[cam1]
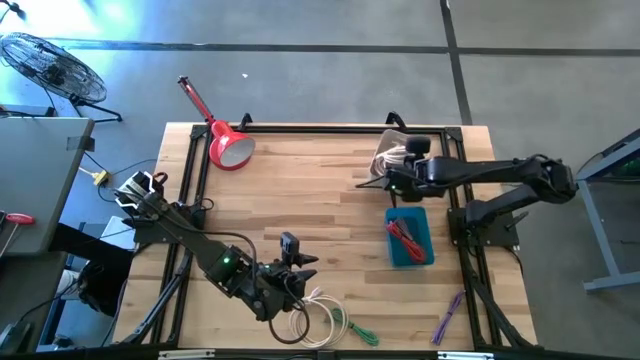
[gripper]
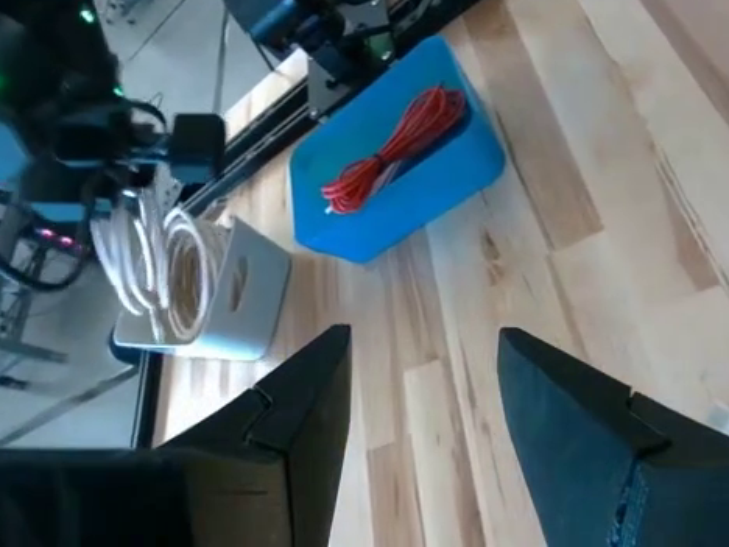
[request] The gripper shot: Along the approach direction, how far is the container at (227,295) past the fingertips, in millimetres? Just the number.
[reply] 341
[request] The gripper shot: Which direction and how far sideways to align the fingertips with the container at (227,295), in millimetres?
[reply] left 158
